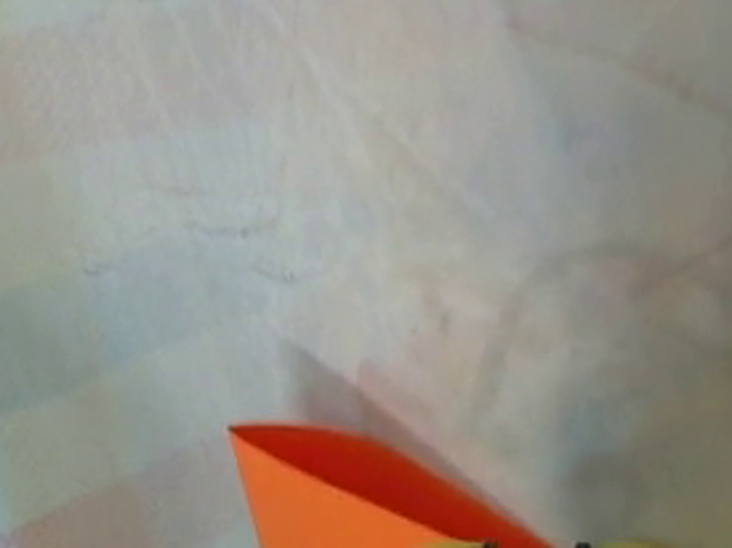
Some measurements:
**How much is the distance from the surface at [22, 536] to the surface at [129, 299]?**
7.4 inches

**between the surface at [83, 408] and the surface at [22, 536] which is further from camera**
The surface at [22, 536]

**Of the surface at [472, 22] and the surface at [129, 299], which lies nearer to the camera?**
The surface at [472, 22]

**Tell me how far into the scene the surface at [323, 22] sits, measured from the camera.**
4.1 inches

**Has the surface at [187, 230] got more than 3 inches of space between it and the camera? Write 1 for yes and 0 for no.**
1

